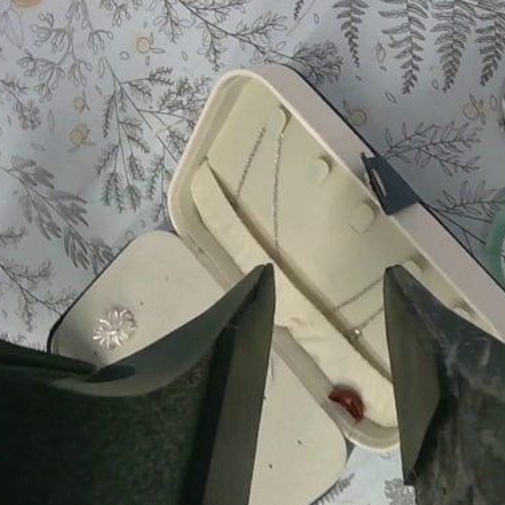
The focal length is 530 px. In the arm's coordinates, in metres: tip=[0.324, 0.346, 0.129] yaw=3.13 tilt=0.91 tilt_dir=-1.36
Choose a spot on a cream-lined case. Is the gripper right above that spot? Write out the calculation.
Cream-lined case: pixel (269, 187)
Where the gripper would land: (373, 257)
Error right in the picture ≈ -0.048 m
Error up in the picture ≈ 0.028 m
Picture right, in the arm's axes = (cos(yaw), sin(yaw)) = (cos(3.13), sin(3.13)) = (-1.000, 0.012)
Picture up, in the arm's axes = (-sin(yaw), cos(yaw)) = (-0.012, -1.000)
Move = error right × picture right + error up × picture up = -0.048 × (-1.000, 0.012) + 0.028 × (-0.012, -1.000) = (0.048, -0.029) m
Target = tip + move = (0.324, 0.346) + (0.048, -0.029) = (0.372, 0.317) m
Length of the move = √(0.048² + (-0.029)²) = 0.056 m
Lined up (within 0.02 m)? 0.056 ≥ 0.02, so no
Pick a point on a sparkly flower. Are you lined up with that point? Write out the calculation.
Sparkly flower: pixel (115, 330)
Where the gripper would land: (373, 257)
Error right in the picture ≈ -0.138 m
Error up in the picture ≈ -0.043 m
Picture right, in the arm's axes = (cos(yaw), sin(yaw)) = (cos(3.13), sin(3.13)) = (-1.000, 0.012)
Picture up, in the arm's axes = (-sin(yaw), cos(yaw)) = (-0.012, -1.000)
Move = error right × picture right + error up × picture up = -0.138 × (-1.000, 0.012) + (-0.043) × (-0.012, -1.000) = (0.139, 0.041) m
Target = tip + move = (0.324, 0.346) + (0.139, 0.041) = (0.463, 0.387) m
Length of the move = √(0.139² + 0.041²) = 0.145 m
Lined up (within 0.02 m)? 0.145 ≥ 0.02, so no
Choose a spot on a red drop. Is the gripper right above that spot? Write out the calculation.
Red drop: pixel (344, 397)
Where the gripper would land: (373, 257)
Error right in the picture ≈ -0.019 m
Error up in the picture ≈ -0.068 m
Picture right, in the arm's axes = (cos(yaw), sin(yaw)) = (cos(3.13), sin(3.13)) = (-1.000, 0.012)
Picture up, in the arm's axes = (-sin(yaw), cos(yaw)) = (-0.012, -1.000)
Move = error right × picture right + error up × picture up = -0.019 × (-1.000, 0.012) + (-0.068) × (-0.012, -1.000) = (0.020, 0.068) m
Target = tip + move = (0.324, 0.346) + (0.020, 0.068) = (0.344, 0.414) m
Length of the move = √(0.020² + 0.068²) = 0.071 m
Lined up (within 0.02 m)? 0.071 ≥ 0.02, so no
